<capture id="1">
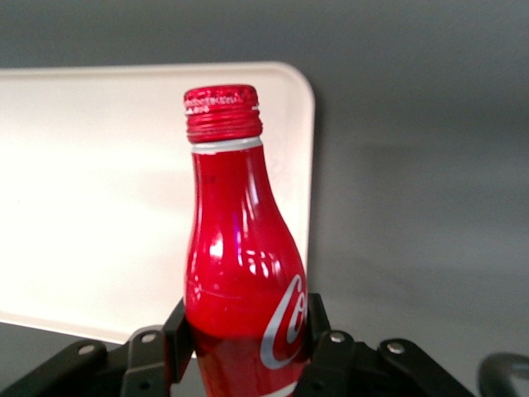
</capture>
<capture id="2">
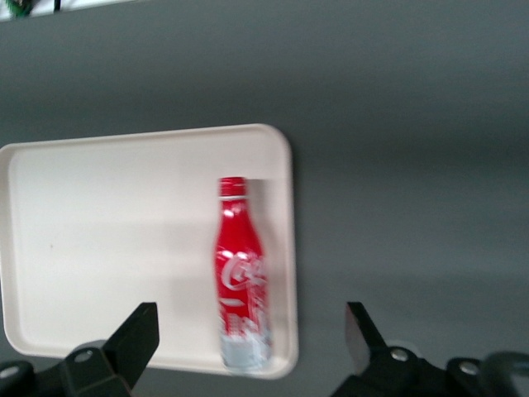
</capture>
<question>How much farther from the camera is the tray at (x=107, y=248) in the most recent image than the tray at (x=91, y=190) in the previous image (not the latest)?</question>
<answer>77 millimeters</answer>
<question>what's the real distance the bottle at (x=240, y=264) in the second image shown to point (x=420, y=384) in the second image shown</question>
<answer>242 millimeters</answer>
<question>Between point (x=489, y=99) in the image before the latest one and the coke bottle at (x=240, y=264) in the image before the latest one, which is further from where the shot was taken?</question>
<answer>Point (x=489, y=99) in the image before the latest one</answer>
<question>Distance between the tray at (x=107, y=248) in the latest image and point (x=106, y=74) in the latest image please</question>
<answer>214 millimeters</answer>
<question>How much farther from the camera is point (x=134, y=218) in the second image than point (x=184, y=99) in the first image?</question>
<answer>282 millimeters</answer>
